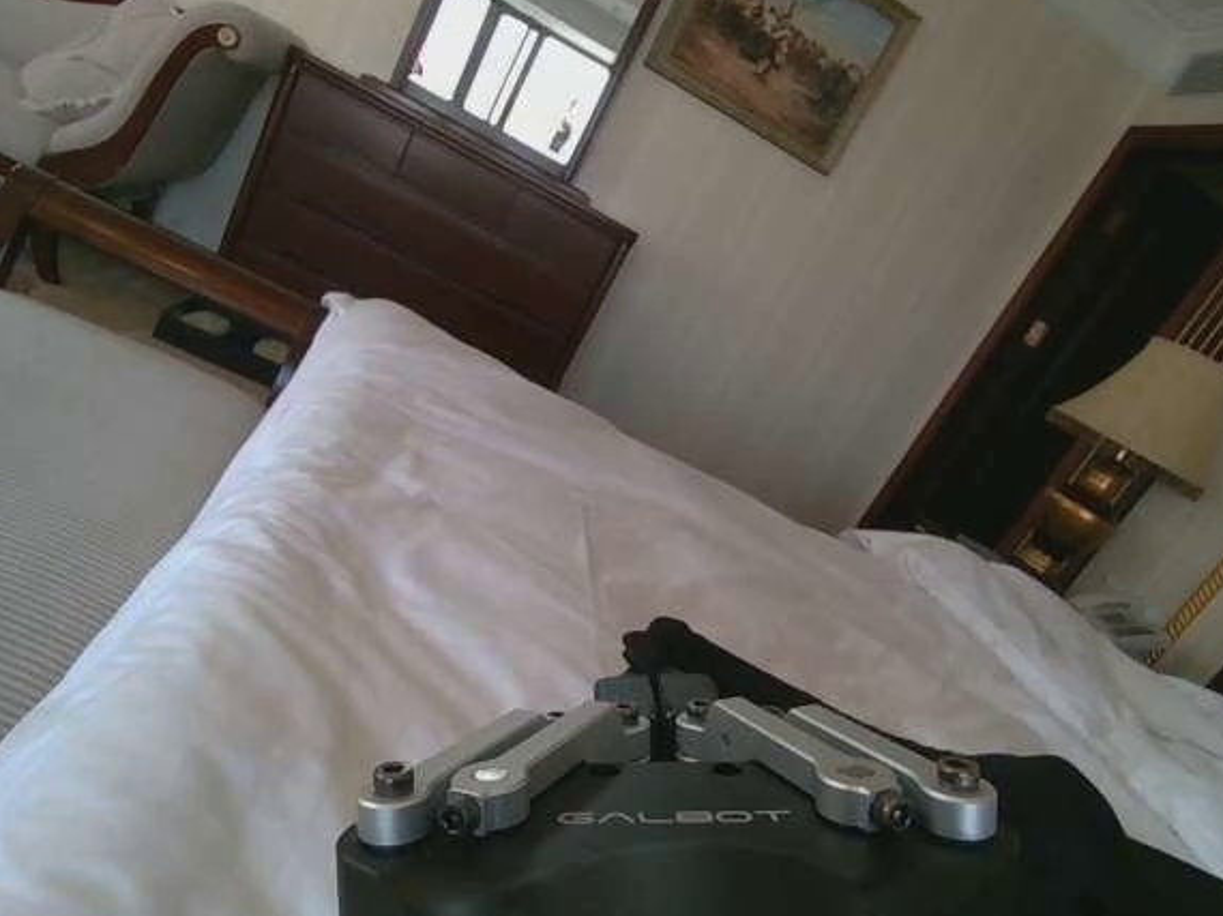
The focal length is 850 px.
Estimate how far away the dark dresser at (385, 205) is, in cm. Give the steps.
Actual size ≈ 114.3 cm
Opposite edges: (255, 154), (605, 291)
Size in pixels = √((605 − 255)² + (291 − 154)²) = 376 px
Depth = focal length × actual size / size in pixels = 850 × 114.3 / 376 = 258.4 cm
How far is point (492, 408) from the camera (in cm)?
112.3
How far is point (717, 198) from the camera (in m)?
3.19
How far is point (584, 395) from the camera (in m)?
3.43
